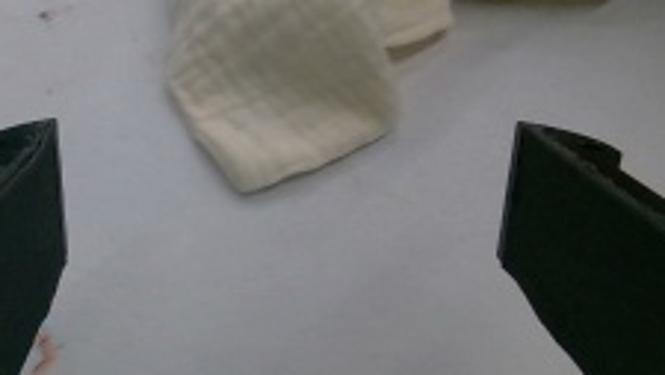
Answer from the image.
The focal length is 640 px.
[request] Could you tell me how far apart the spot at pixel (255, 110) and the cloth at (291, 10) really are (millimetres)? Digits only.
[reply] 35
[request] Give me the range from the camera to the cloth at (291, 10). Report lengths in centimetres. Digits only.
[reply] 20.9
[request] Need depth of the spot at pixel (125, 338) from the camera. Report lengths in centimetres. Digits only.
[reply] 16.0
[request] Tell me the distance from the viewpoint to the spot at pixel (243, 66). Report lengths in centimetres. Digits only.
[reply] 21.4
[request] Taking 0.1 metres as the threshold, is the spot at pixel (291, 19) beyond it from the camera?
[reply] yes
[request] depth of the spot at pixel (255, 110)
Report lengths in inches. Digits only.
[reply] 8.4
